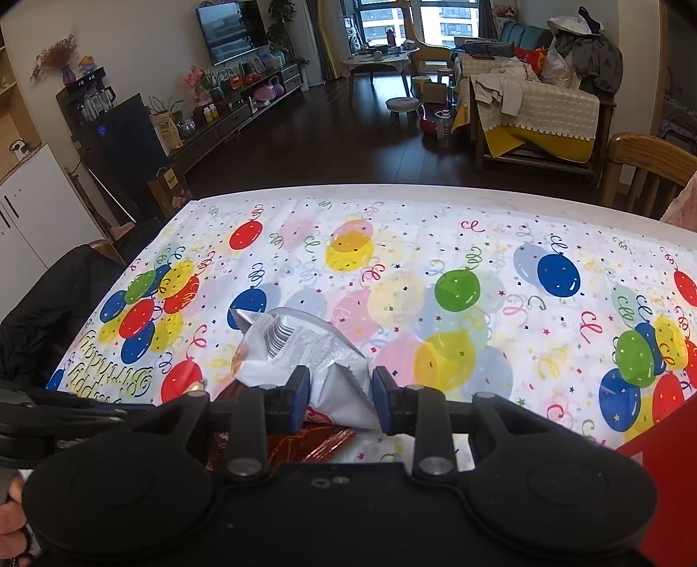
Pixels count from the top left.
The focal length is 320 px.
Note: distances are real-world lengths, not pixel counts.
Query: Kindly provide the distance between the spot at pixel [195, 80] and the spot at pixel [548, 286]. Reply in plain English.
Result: That's roughly 3.20 m.
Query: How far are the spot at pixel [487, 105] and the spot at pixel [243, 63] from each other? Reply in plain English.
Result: It's about 2.88 m.
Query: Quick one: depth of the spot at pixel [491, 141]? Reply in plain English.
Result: The camera is 1.47 m from the spot at pixel [491, 141].
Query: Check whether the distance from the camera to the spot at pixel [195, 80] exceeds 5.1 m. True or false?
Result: false
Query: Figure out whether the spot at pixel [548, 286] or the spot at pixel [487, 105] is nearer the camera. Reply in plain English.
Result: The spot at pixel [548, 286] is nearer.
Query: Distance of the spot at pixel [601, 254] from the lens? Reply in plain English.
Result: Looks like 0.24 m.
